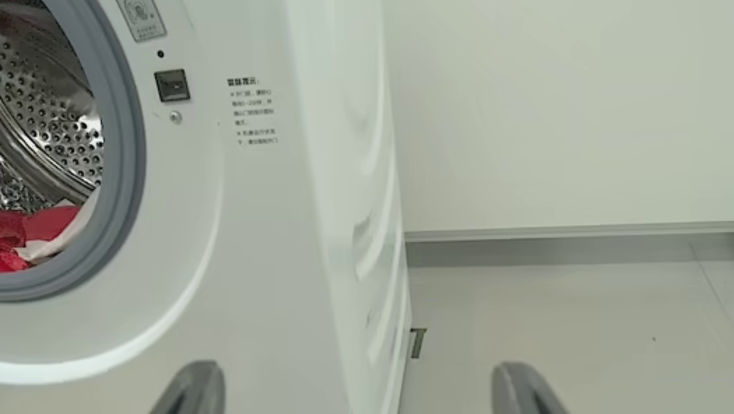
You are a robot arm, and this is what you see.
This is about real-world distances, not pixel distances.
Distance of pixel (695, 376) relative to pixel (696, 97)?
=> 38.6 cm.
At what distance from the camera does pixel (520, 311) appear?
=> 105.2 cm.
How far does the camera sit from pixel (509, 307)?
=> 106.4 cm.
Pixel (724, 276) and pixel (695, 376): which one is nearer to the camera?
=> Pixel (695, 376).
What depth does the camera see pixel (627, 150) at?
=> 105.5 cm.
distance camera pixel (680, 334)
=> 95.4 cm.
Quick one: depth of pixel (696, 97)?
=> 101.6 cm.
